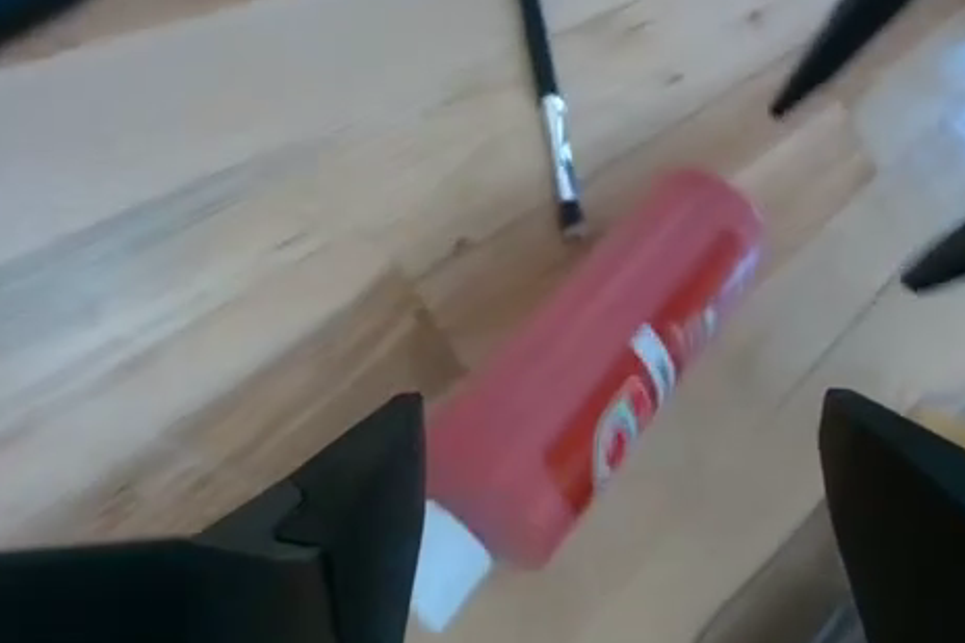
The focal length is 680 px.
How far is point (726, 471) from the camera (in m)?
0.264
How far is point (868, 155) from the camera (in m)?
0.359
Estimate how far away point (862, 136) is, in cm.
36.1
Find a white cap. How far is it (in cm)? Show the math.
Position in the image: (456, 558)
Opposite edges: (444, 629), (460, 524)
Span in the image = √((460 − 444)² + (629 − 524)²) = 106 px
True span ≈ 2.7 cm
Distance from the camera = focal length × true span ÷ span in the image = 680 × 2.7 ÷ 106 = 17.3 cm
